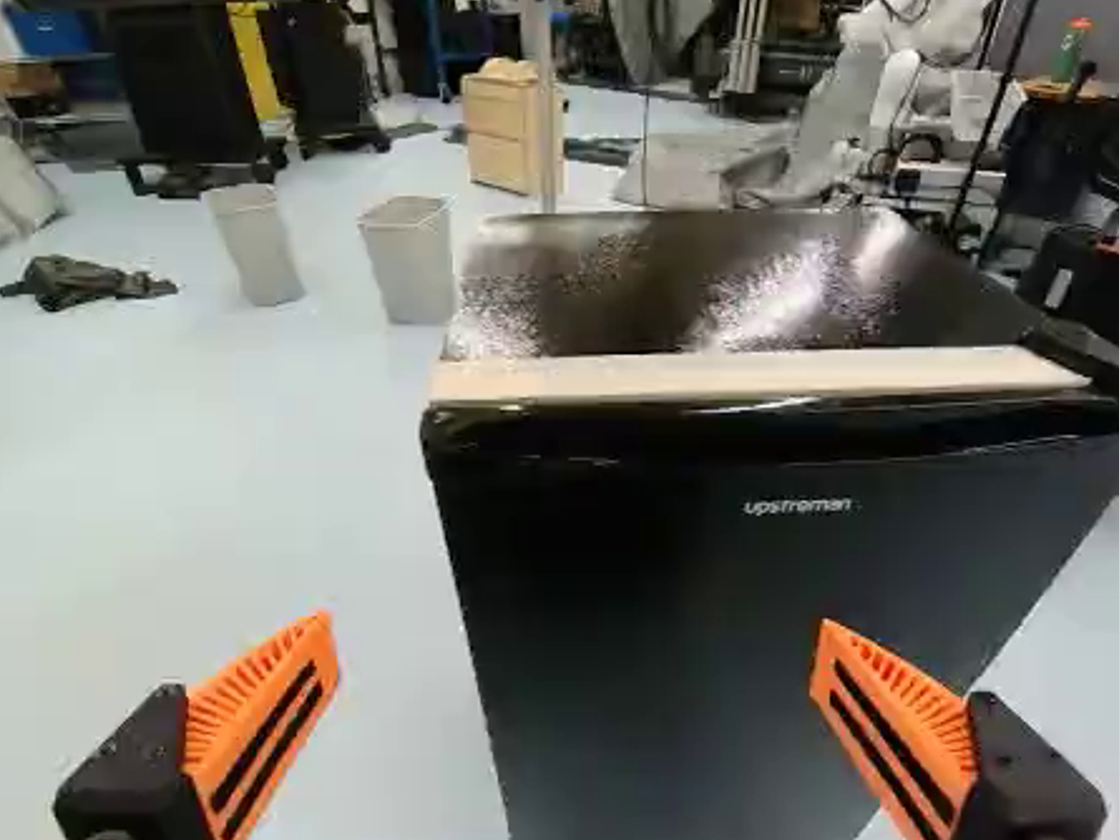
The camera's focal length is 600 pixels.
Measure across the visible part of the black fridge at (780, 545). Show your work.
Real size ≈ 46.3 cm
Endpoints: (450, 552), (1079, 540)
Size in pixels = √((1079 − 450)² + (552 − 540)²) = 629 px
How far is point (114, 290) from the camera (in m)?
2.60
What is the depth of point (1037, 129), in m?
2.24
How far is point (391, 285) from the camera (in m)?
2.25
